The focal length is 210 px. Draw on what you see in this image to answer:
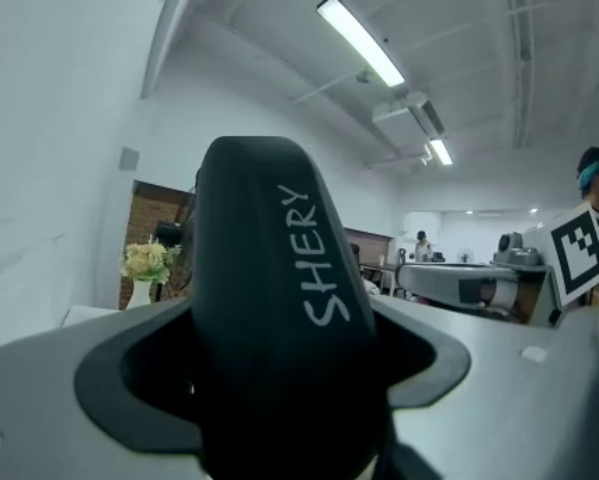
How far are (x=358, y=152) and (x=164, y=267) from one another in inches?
155.10

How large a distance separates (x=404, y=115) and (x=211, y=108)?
225.6cm

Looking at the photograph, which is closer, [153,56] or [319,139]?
[153,56]

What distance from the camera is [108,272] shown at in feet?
4.702

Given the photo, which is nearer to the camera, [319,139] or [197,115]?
[197,115]

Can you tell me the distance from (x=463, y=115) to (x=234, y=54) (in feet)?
11.257

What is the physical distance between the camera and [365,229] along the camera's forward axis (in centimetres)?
419.3

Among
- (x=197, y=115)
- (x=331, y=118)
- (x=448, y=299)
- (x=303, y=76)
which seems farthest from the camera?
(x=331, y=118)

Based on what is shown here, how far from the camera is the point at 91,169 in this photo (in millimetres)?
572

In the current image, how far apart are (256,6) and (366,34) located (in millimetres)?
1074

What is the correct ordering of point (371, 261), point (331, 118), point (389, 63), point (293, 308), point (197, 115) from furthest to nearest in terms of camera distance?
point (371, 261)
point (331, 118)
point (197, 115)
point (389, 63)
point (293, 308)

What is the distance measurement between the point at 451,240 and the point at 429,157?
3160mm

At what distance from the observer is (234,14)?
1.268 m

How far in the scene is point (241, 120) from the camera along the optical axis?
2.081m

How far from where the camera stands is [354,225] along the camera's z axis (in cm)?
388.9

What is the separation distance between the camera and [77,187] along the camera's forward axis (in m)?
0.465

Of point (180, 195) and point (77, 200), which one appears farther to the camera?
point (180, 195)

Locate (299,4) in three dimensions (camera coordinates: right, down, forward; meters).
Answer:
(0.068, -2.055, 1.193)

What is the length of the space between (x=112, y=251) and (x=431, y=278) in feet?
6.970

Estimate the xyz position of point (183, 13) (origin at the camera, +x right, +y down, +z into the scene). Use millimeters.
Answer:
(-808, -1599, 845)

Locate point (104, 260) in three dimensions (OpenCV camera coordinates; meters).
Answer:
(-1.592, 0.239, 1.360)

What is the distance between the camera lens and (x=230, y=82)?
6.170 feet

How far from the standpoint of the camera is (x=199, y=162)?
1870 millimetres
